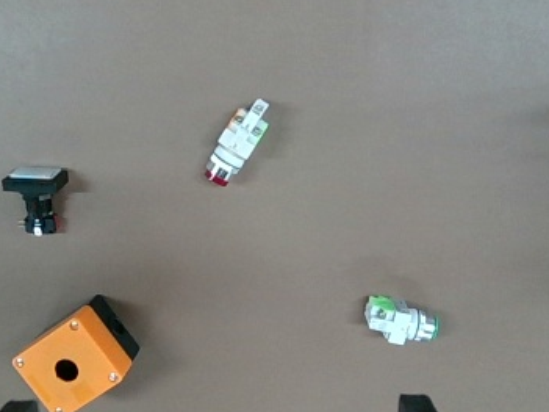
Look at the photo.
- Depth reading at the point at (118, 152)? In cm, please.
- The camera is 56.4cm from the point at (118, 152).
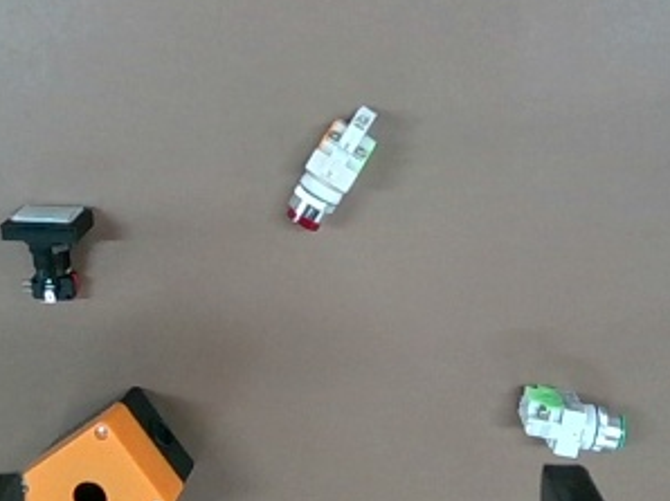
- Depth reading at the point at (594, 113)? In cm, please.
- The camera is 54.2cm from the point at (594, 113).
